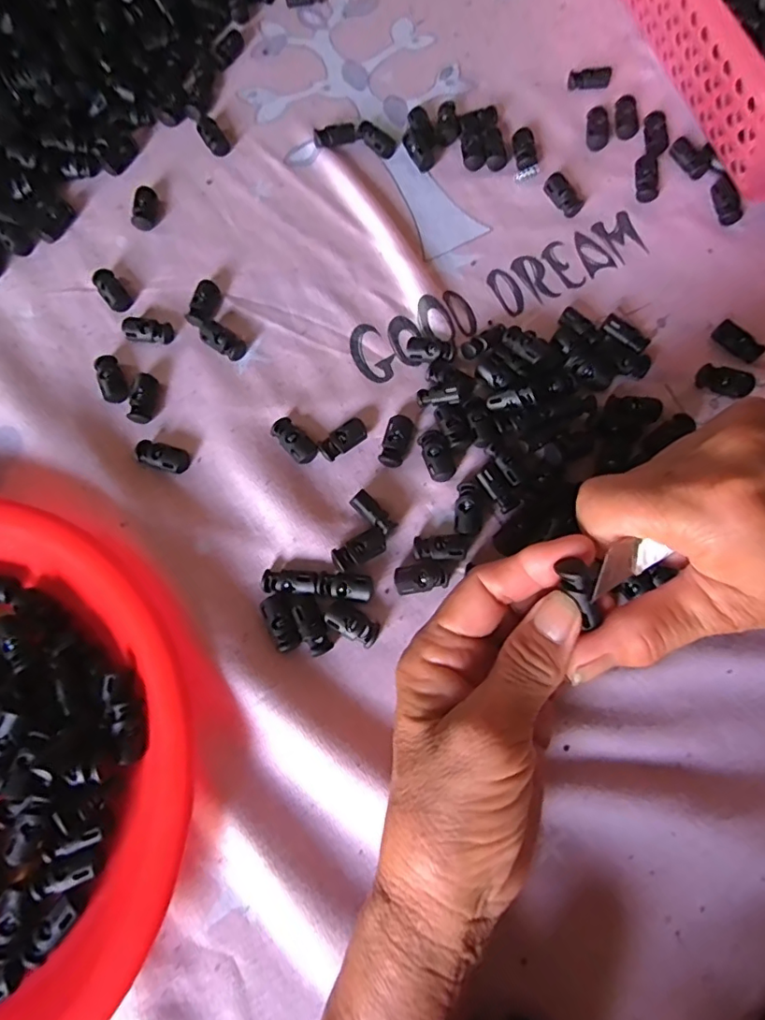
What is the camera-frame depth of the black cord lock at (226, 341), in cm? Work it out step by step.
Edges: (200, 325), (245, 356)
Real size across the line of sight ≈ 3.2 cm
Size in pixels = sqrt((245 - 200)^2 + (356 - 325)^2) = 55 px
Focal length ≈ 520 px
Distance = focal length * real size / size in pixels = 520 * 3.2 / 55 = 30.3 cm
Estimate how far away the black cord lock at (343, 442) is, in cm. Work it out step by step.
Edges: (322, 454), (364, 424)
Real size across the line of sight ≈ 2.8 cm
Size in pixels = sqrt((364 - 322)^2 + (454 - 424)^2) = 52 px
Distance = focal length * real size / size in pixels = 520 * 2.8 / 52 = 28.0 cm
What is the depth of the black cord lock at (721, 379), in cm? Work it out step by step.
Edges: (696, 374), (754, 389)
Real size across the line of sight ≈ 3.3 cm
Size in pixels = sqrt((754 - 696)^2 + (389 - 374)^2) = 60 px
Distance = focal length * real size / size in pixels = 520 * 3.3 / 60 = 28.6 cm
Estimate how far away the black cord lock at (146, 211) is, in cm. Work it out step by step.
Edges: (146, 185), (146, 232)
Real size across the line of sight ≈ 3.0 cm
Size in pixels = 232 - 185 = 47 px
Distance = focal length * real size / size in pixels = 520 * 3.0 / 47 = 33.2 cm
